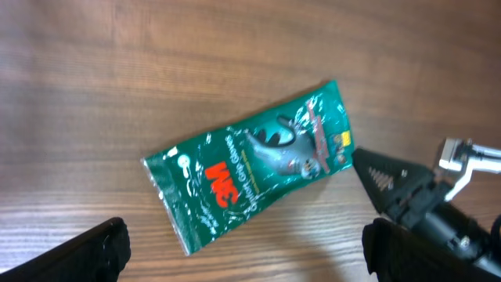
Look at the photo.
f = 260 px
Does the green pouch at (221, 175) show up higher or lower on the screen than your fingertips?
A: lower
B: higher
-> B: higher
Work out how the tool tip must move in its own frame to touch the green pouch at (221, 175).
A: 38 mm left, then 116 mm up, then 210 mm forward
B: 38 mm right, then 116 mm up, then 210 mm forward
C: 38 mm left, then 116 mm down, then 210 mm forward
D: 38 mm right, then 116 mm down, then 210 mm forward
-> C: 38 mm left, then 116 mm down, then 210 mm forward
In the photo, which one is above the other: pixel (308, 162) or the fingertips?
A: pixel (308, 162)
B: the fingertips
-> A: pixel (308, 162)
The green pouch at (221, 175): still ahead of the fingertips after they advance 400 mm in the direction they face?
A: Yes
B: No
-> B: No
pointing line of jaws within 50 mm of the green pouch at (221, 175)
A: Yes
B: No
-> B: No
